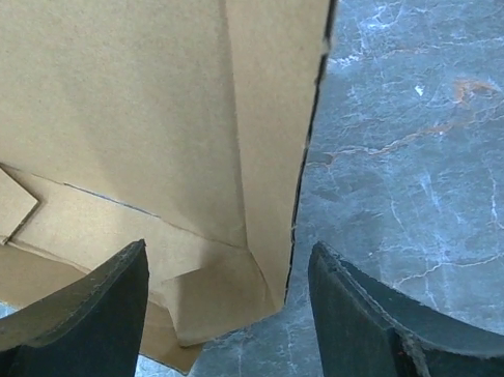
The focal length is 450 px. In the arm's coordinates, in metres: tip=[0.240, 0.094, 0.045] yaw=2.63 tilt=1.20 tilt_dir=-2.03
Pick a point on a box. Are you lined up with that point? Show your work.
Box: at (89, 82)
Where the gripper would land if lowered straight down: (239, 267)
Offset right in the picture ≈ -0.033 m
Offset up in the picture ≈ 0.041 m
Picture right, in the arm's axes = (cos(yaw), sin(yaw)) = (cos(2.63), sin(2.63)) = (-0.872, 0.490)
Picture up, in the arm's axes = (-sin(yaw), cos(yaw)) = (-0.490, -0.872)
Move = offset right × picture right + offset up × picture up = -0.033 × (-0.872, 0.490) + 0.041 × (-0.490, -0.872) = (0.009, -0.052) m
Target = tip + move = (0.240, 0.094) + (0.009, -0.052) = (0.249, 0.042) m
Length of the move = √(0.009² + (-0.052)²) = 0.053 m
Lined up (within 0.02 m)? 0.053 ≥ 0.02, so no
